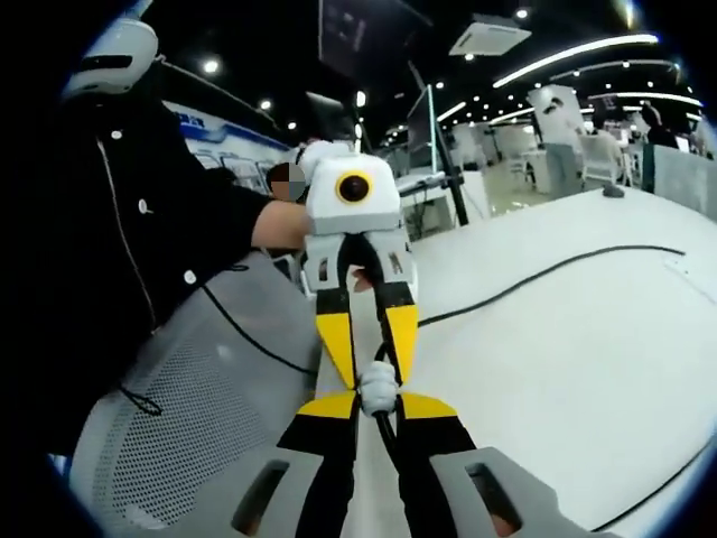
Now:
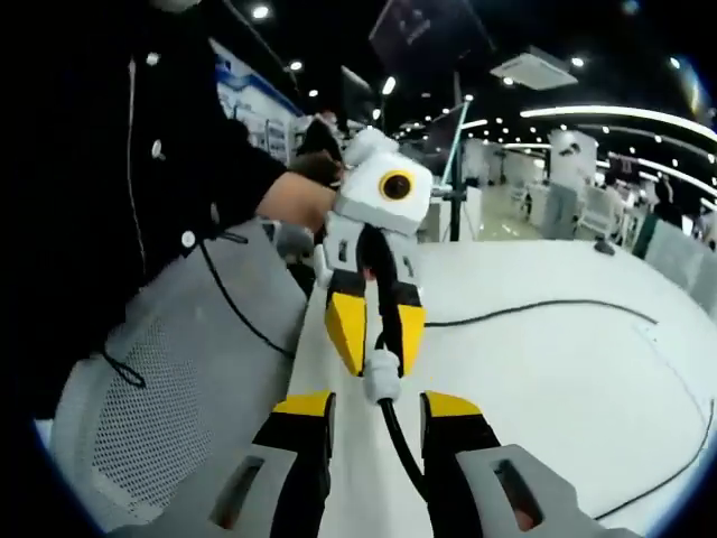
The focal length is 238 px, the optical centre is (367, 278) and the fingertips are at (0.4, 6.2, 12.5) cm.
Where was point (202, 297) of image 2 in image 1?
[214, 333]
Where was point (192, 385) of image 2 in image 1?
[214, 413]
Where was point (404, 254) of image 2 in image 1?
[391, 251]
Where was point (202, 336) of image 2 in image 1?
[219, 368]
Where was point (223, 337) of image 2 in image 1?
[241, 366]
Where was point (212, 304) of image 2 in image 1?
[225, 338]
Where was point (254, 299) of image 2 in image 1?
[268, 326]
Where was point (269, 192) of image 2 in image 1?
[257, 224]
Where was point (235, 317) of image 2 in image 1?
[251, 346]
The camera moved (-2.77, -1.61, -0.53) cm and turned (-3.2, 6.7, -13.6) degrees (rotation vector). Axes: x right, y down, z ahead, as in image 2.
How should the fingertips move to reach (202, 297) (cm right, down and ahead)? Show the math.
Same point in image 1: (214, 333)
Lens distortion: noticeable, but triangulation still works here
Corrected for the turn = (214, 333) rotated by (3.2, -6.7, 13.6) degrees = (165, 280)
Parallax in x = 165 - 202 = -37 px
Pixels from centre = 165 - 367 = -202 px
Depth = (focal length · move right - pixels from centre · move ahead) / parallax = (238 · (-2.77) - (-202) · (-0.53)) / (-37) = (-659.26 - 107.06) / (-37) = -766.32 / (-37) = 20.7 cm
Right of the camera ≈ -17.5 cm
Down from the camera ≈ 2.0 cm
Offset = (right, down, depth) - fingertips = (-17.5, 2.0, 20.7) - (0.4, 6.2, 12.5) = (-17.9, -4.2, 8.2) cm
Is that point where the fingertips would close? no
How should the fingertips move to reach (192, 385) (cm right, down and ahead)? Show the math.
Same point in image 1: (214, 413)
Lens distortion: too large to triangulate
Estimated depth ≈ 14.8 cm
Right of the camera ≈ -15.2 cm
Down from the camera ≈ 9.2 cm
Offset = (right, down, depth) - fingertips = (-15.2, 9.2, 14.8) - (0.4, 6.2, 12.5) = (-15.6, 3.0, 2.3) cm
Is that point where the fingertips would close? no
